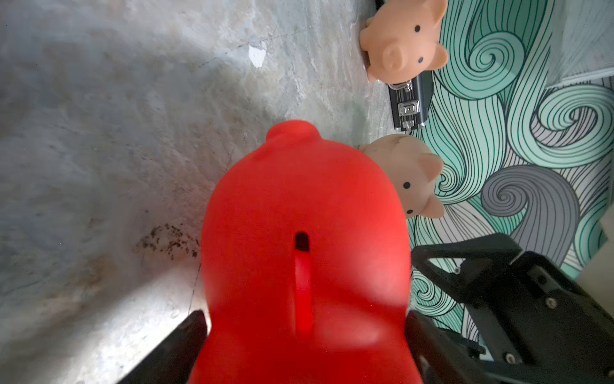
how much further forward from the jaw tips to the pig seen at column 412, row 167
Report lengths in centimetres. roughly 18 cm
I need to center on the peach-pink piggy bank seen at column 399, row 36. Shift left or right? right
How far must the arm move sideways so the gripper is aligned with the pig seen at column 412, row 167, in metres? right 0.13 m
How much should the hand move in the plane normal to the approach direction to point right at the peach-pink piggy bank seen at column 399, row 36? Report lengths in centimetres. right 13 cm, up 14 cm
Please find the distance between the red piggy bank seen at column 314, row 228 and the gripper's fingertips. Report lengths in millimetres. roughly 43 mm
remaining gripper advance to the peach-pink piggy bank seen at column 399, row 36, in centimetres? roughly 29 cm
